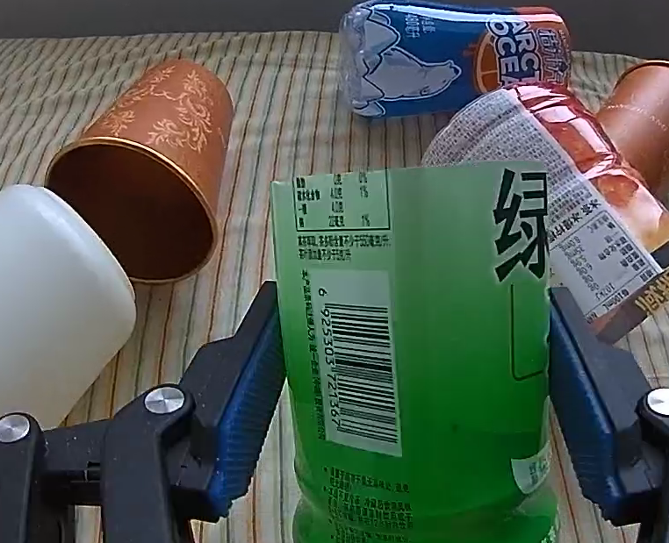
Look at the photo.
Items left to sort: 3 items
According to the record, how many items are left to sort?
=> There are 3 items left to sort.
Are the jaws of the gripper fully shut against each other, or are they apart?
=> Apart, around an object
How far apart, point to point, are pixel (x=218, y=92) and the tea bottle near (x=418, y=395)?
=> approx. 0.187 m
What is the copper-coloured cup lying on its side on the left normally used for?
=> It is normally used for holding a drink.
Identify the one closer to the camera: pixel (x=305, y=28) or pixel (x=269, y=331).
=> pixel (x=269, y=331)
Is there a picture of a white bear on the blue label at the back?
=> Yes, there is
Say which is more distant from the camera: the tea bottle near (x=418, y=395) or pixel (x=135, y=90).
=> pixel (x=135, y=90)
